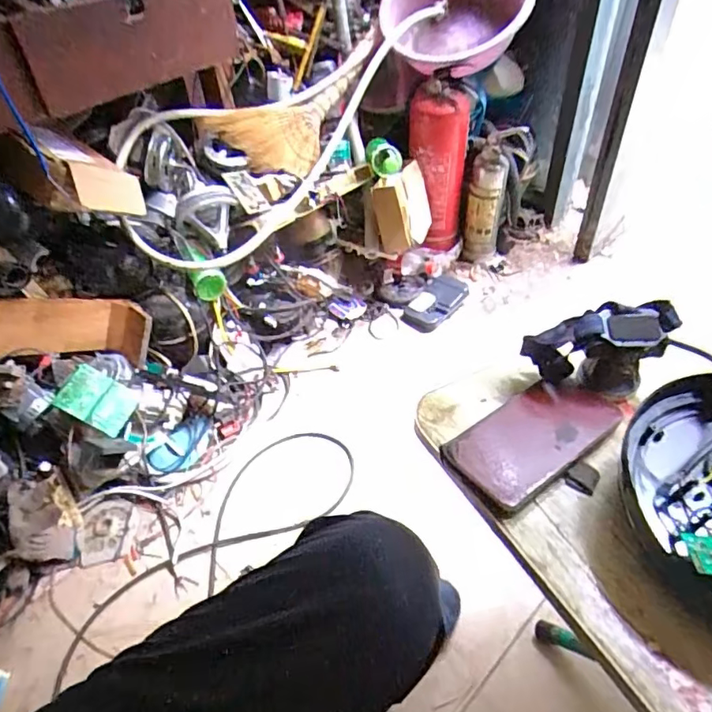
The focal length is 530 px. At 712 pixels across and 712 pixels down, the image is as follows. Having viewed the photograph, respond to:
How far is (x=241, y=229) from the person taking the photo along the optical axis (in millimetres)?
1144

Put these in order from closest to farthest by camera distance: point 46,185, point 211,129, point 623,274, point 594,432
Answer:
point 594,432 → point 46,185 → point 211,129 → point 623,274

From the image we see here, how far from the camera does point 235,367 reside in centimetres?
120.1

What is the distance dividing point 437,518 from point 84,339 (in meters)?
0.77

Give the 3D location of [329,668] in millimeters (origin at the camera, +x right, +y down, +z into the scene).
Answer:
(-19, 221, 376)

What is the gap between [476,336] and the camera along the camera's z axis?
1.34 m

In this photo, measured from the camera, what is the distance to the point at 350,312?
134.2 centimetres

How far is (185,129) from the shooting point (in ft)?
4.07

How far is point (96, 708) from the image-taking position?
0.36 metres

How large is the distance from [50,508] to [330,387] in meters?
0.59

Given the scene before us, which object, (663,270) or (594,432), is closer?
(594,432)

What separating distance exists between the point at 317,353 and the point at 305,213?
0.33 meters

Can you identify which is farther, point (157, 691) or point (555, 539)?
point (555, 539)

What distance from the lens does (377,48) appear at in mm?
1261

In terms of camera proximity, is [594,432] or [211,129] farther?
[211,129]

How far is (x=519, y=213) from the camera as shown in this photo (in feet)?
4.98

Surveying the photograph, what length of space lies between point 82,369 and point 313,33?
0.88 metres

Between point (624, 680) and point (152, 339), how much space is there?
1.03m

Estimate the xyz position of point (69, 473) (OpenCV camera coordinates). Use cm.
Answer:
(-53.0, 21.7, 98.8)

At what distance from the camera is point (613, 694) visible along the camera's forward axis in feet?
2.33

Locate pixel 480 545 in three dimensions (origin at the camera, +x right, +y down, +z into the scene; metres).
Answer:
(0.218, 0.332, 0.938)

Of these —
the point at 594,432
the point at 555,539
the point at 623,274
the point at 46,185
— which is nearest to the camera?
the point at 555,539

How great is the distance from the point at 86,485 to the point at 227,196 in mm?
626
